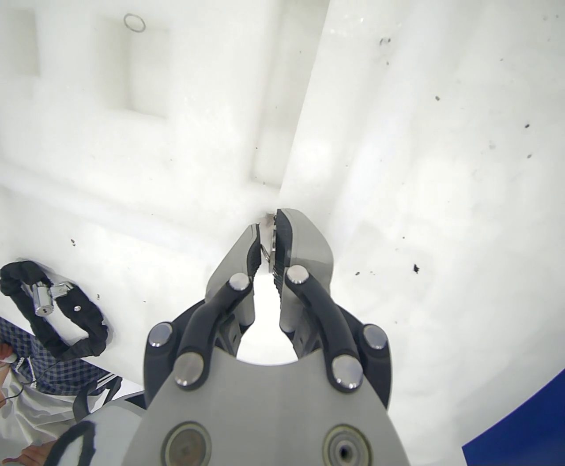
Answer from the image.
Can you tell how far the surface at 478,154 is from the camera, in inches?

4.7 inches

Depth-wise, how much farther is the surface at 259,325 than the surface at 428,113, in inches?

4.4 inches

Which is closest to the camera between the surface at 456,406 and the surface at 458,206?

the surface at 458,206

